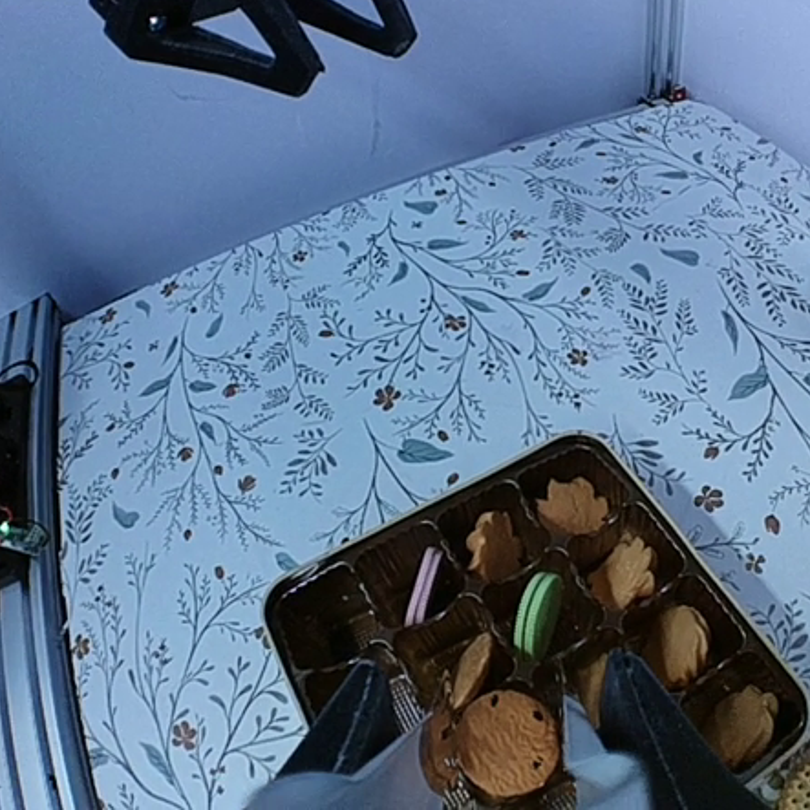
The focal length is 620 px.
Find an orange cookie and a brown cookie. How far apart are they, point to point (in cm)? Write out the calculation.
Orange cookie: pixel (624, 580), depth ≈ 26.8 cm
Brown cookie: pixel (494, 545), depth ≈ 28.3 cm
Difference across the image ≈ 6.1 cm
Depth difference = 28.3 − 26.8 = 1.5 cm
Total distance = √(difference across the image² + depth difference²) = √(6.1² + 1.5²) = 6.3 cm
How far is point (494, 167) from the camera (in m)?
0.568
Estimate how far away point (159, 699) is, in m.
0.271
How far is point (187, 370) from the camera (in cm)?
42.7
